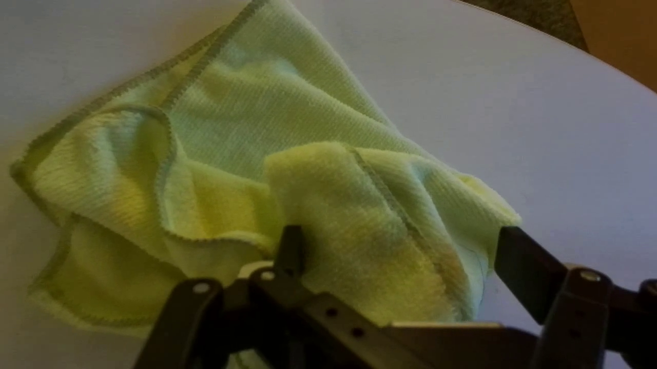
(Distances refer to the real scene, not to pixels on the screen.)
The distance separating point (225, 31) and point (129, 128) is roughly 7.3 centimetres.
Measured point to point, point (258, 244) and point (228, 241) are 1.2 centimetres apart.
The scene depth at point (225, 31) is 20.0 centimetres.
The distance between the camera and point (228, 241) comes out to 14.6 centimetres.
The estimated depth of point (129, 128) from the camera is 16.9 centimetres.
